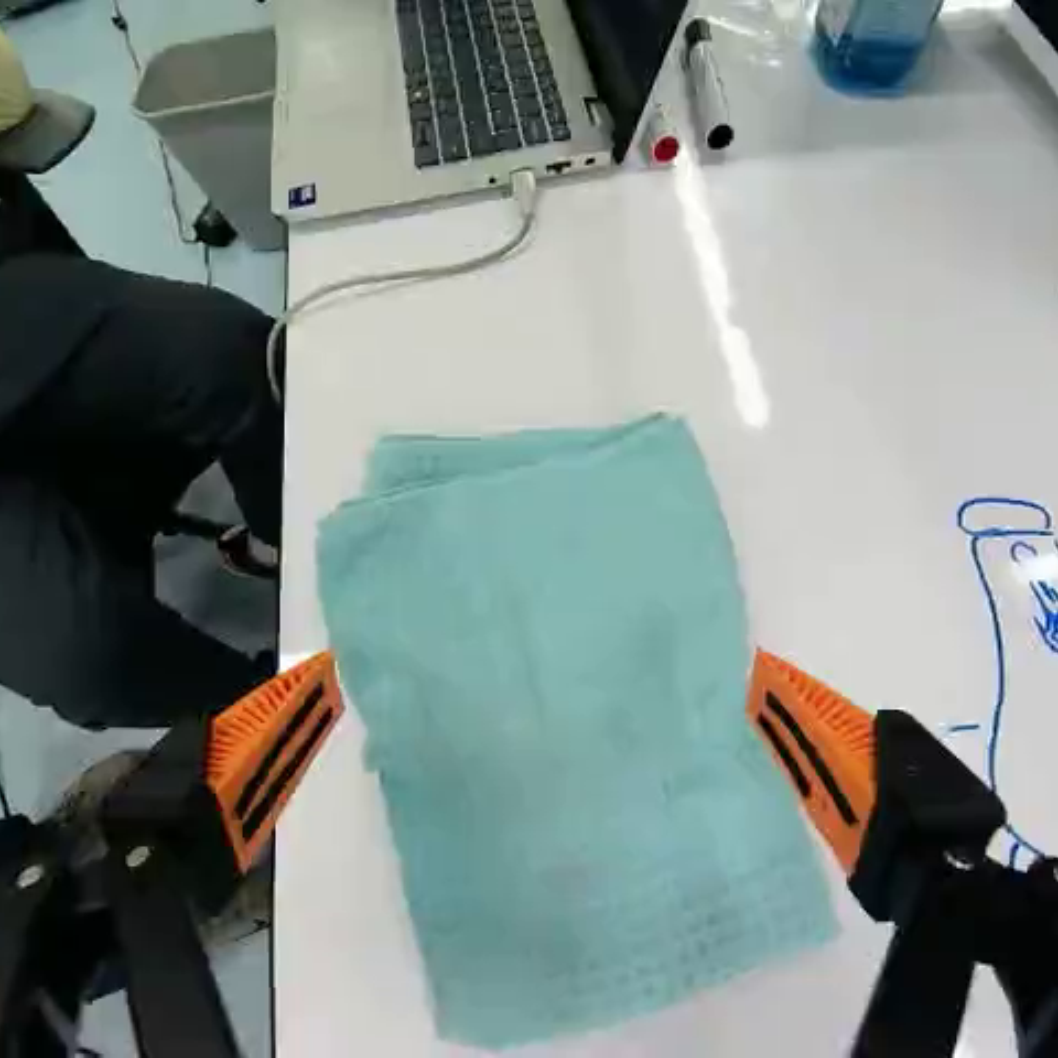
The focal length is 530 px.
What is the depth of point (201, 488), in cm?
113.3
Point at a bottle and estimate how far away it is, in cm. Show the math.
Pixel: (871, 42)
Edges: (814, 46), (924, 46)
Apparent size = 924 - 814 = 110 px
Physical size ≈ 6.9 cm
Distance = focal length · physical size / apparent size = 530 · 6.9 / 110 = 33.2 cm
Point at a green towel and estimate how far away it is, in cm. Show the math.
Pixel: (532, 596)
Edges: (489, 440), (646, 1009)
Apparent size = √((646 - 489)² + (1009 - 440)²) = 590 px
Physical size ≈ 24.2 cm
Distance = focal length · physical size / apparent size = 530 · 24.2 / 590 = 21.7 cm
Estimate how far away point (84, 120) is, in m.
0.519
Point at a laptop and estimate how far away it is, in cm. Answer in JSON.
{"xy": [411, 100], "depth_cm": 36.1}
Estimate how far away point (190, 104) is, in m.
1.148
